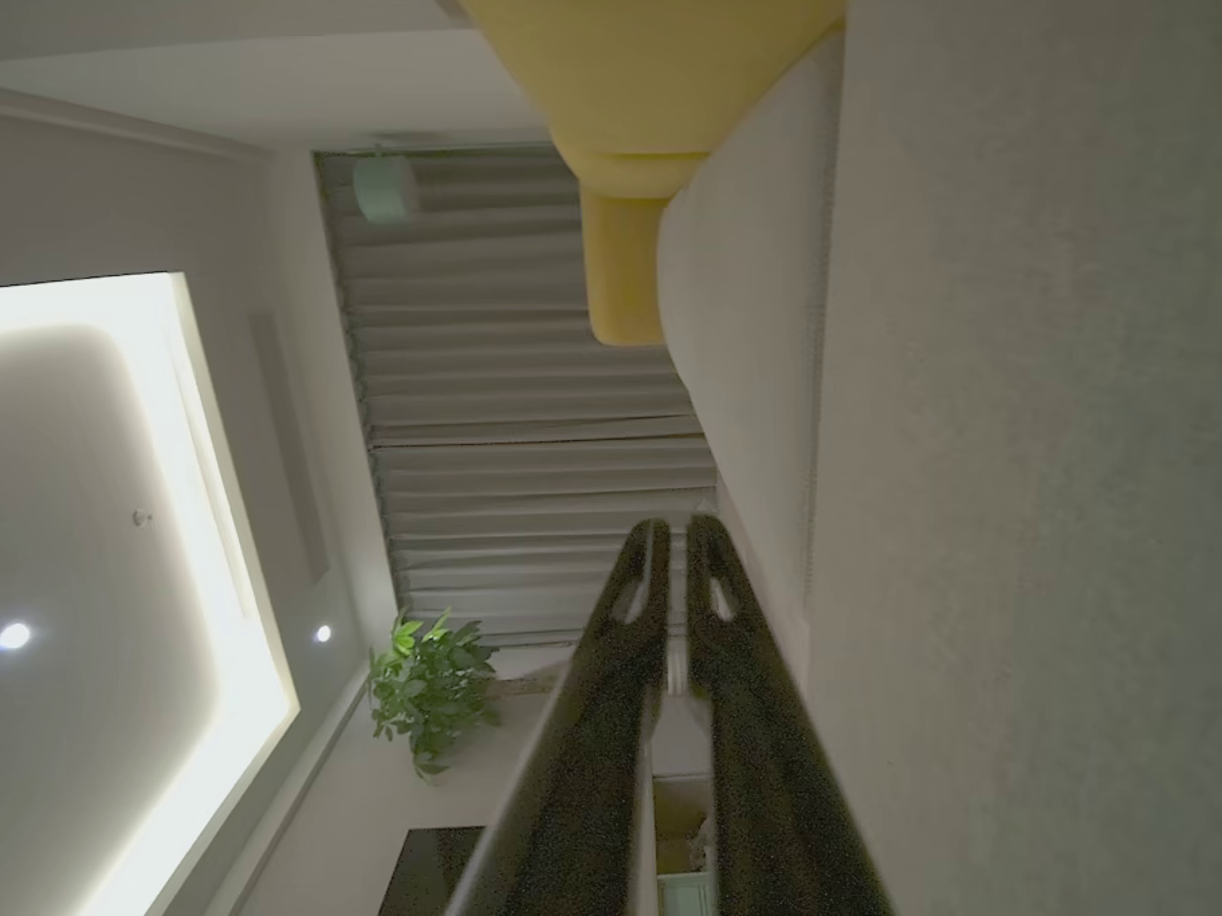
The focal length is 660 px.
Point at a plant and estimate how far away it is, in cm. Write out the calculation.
Location: (427, 681)
Endpoints: (374, 733), (481, 643)
Apparent size = √((481 - 374)² + (733 - 643)²) = 140 px
True size ≈ 74.3 cm
Distance = focal length × true size / apparent size = 660 × 74.3 / 140 = 350.3 cm
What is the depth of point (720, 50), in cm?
65.4
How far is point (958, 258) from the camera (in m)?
0.214
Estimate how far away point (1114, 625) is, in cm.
15.4
